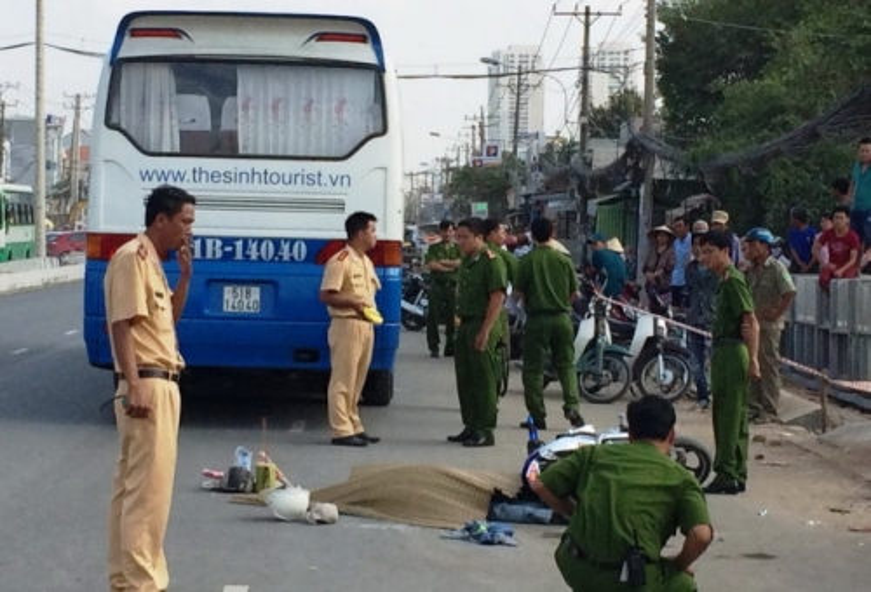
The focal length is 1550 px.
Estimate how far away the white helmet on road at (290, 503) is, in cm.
943.0
